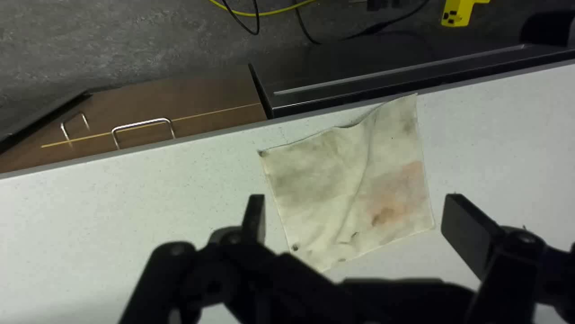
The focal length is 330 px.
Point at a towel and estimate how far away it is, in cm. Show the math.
Position in the image: (346, 174)
Endpoints: (280, 215), (422, 160)
Span in the image = √((422 − 280)² + (215 − 160)²) = 152 px
Real span ≈ 27.4 cm
Distance = focal length × real span / span in the image = 330 × 27.4 / 152 = 59.5 cm
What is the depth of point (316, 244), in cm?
63.6
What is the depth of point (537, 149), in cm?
61.1
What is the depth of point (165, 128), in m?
0.619
